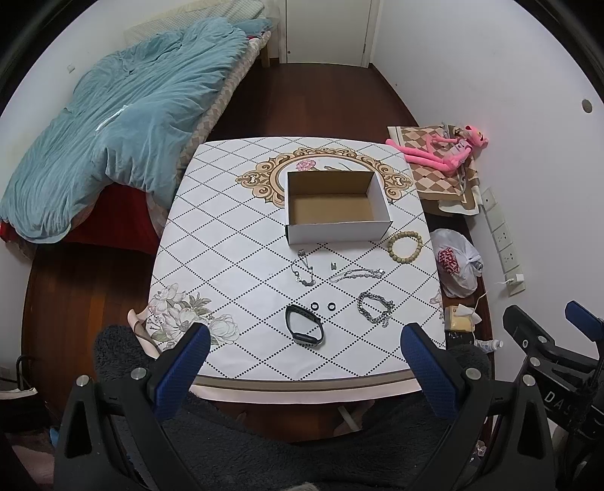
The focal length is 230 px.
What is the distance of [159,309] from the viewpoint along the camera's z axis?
0.367 meters

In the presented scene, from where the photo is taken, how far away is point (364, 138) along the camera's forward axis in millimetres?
1246

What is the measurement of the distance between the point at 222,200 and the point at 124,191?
295mm

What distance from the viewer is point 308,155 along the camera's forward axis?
53.0cm

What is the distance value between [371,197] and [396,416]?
427 millimetres

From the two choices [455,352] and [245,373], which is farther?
[455,352]

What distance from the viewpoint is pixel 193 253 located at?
0.417m

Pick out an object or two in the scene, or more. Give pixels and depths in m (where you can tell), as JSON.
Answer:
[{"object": "tiny earring", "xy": [333, 264], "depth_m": 0.413}, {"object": "teal duvet", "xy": [113, 125]}, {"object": "thin silver necklace", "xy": [304, 268]}, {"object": "open white cardboard box", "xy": [336, 206], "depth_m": 0.464}, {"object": "chunky silver bracelet", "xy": [375, 308]}, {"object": "beaded bracelet", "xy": [405, 246]}]

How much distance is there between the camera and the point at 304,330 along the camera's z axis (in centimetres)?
36.6

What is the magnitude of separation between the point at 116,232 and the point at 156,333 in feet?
1.590

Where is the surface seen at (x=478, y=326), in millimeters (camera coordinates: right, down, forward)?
(742, 295, 750)

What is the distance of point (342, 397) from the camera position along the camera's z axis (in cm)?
32.5

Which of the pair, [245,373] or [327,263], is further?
[327,263]

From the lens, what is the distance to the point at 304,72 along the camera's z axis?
168.0 cm

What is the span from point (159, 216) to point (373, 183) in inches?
20.79

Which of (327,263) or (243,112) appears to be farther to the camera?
(243,112)

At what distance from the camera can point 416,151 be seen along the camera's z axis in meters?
0.859

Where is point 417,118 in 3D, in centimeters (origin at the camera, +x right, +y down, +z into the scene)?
(76.3, -93.0, 121.6)
